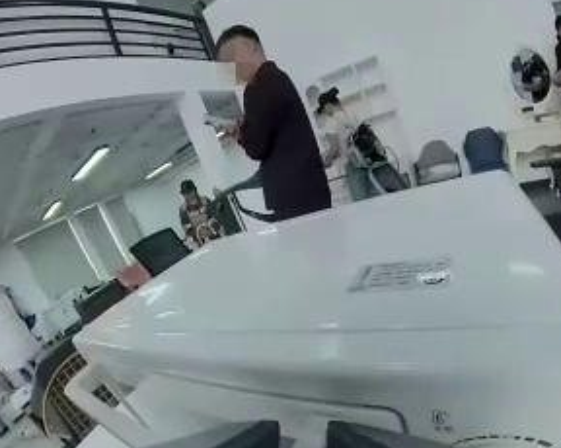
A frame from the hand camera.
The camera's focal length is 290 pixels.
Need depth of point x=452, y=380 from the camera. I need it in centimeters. 6.5
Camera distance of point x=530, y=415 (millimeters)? 53
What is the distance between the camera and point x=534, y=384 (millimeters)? 52
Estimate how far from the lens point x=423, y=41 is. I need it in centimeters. 263.1
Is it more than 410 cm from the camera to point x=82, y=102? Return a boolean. false
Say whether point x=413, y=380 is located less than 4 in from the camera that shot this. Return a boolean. true
